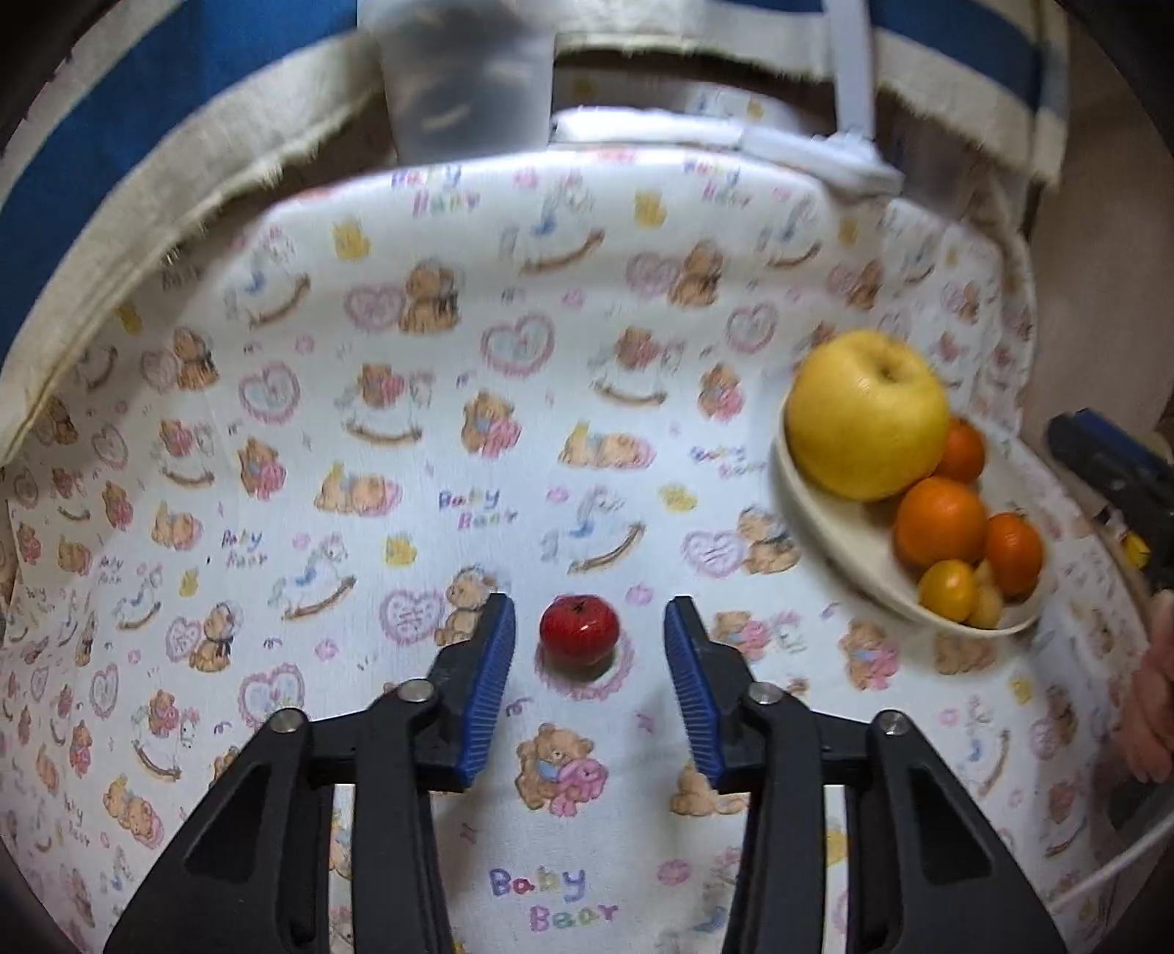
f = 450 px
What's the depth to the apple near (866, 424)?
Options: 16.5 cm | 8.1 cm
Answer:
16.5 cm
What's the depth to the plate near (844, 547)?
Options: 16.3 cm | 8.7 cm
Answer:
16.3 cm
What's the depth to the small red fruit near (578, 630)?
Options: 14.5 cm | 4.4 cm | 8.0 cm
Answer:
14.5 cm
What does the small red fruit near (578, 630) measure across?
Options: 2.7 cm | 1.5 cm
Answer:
2.7 cm
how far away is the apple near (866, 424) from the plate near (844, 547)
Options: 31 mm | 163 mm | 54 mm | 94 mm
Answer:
54 mm
